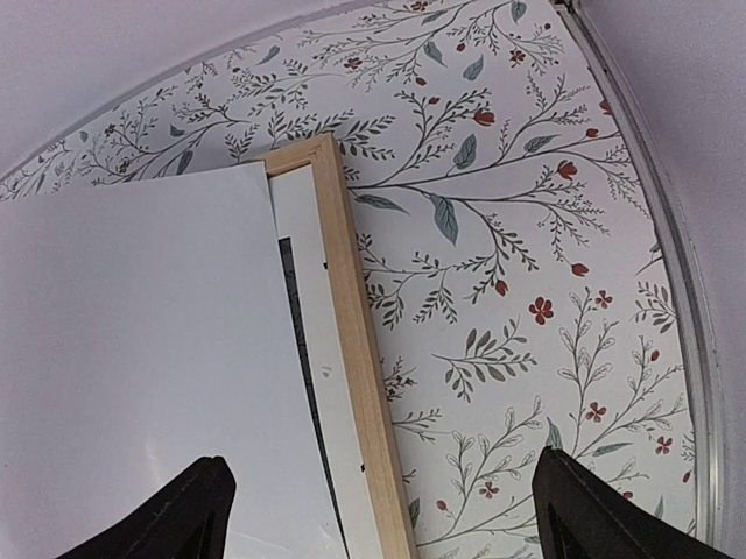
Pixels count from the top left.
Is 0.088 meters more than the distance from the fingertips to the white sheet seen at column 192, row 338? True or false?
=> False.
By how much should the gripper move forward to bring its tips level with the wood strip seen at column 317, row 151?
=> Approx. 225 millimeters.
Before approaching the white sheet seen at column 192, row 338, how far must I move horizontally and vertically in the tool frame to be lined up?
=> 123 millimeters left; 55 millimeters down.
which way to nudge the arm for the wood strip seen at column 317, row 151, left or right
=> Left.
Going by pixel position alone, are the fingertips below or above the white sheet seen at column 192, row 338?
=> Below.
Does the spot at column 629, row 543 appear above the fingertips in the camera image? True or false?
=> False.
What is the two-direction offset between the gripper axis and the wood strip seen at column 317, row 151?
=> 42 millimeters left; 52 millimeters up.
